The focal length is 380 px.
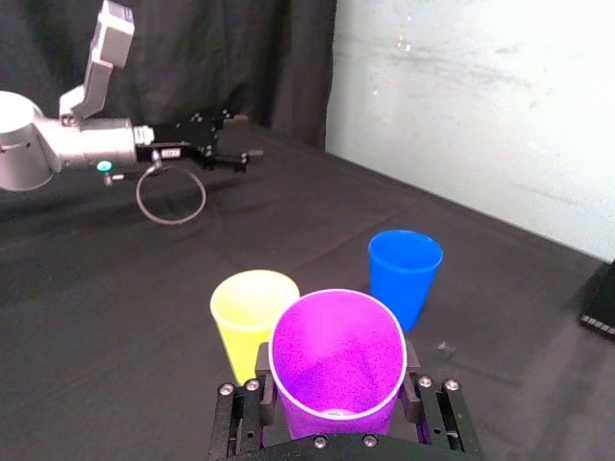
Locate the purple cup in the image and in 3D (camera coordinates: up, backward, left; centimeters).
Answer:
(336,356), at (-6.0, -18.9, -1.3)

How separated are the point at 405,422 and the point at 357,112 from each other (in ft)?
2.905

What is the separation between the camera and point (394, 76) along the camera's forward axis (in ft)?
2.957

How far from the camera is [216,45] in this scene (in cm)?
81.8

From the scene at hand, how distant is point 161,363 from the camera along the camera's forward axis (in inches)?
12.77

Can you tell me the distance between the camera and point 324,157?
0.752 m

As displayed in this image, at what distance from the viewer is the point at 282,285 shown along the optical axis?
11.68 inches

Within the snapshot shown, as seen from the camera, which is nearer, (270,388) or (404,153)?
(270,388)

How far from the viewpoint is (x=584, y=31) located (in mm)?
604

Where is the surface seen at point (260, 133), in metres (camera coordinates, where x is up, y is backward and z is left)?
(0.234, -0.863, 0.115)

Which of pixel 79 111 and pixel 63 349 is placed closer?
pixel 63 349

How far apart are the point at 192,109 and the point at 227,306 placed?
71.4 centimetres

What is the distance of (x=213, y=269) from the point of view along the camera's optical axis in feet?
1.438

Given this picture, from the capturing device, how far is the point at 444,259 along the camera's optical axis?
462 millimetres

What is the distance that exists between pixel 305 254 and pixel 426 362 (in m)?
0.195

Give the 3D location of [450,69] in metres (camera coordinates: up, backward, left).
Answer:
(0.352, -0.792, -0.293)

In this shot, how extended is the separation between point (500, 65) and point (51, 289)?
0.807m
